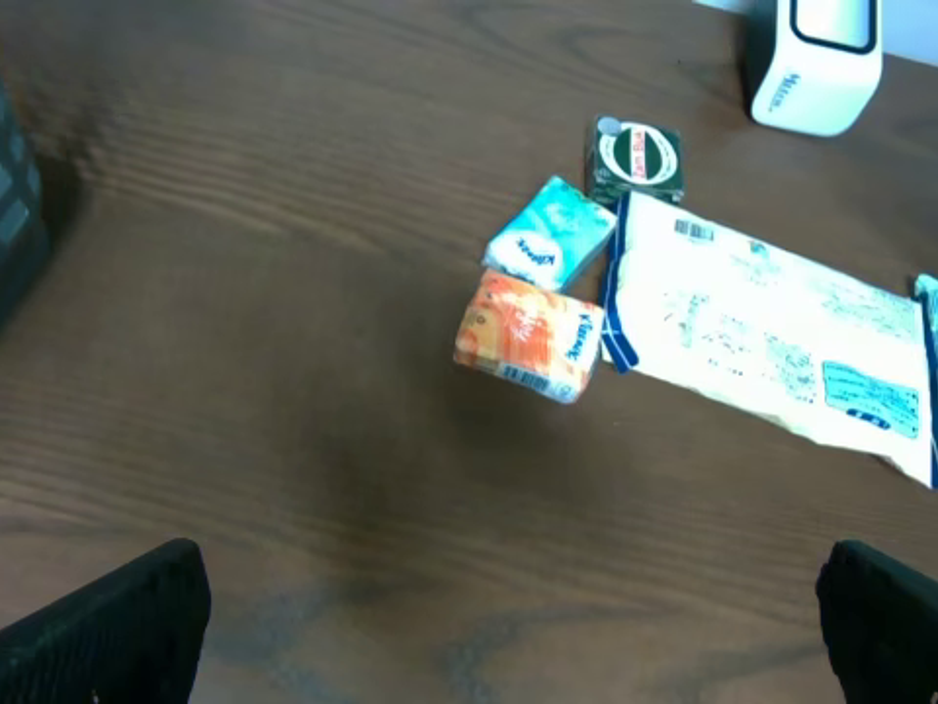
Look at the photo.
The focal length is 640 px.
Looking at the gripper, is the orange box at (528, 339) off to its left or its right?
right
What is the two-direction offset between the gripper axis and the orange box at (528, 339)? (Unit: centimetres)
right by 1.1 centimetres / down by 7.3 centimetres
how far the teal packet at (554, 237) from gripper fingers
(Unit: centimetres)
29.8 centimetres
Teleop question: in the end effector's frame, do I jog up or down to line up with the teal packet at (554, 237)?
down
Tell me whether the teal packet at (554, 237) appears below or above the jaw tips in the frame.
above
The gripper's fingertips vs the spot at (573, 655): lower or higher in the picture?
higher
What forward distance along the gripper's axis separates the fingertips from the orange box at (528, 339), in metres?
0.242 metres
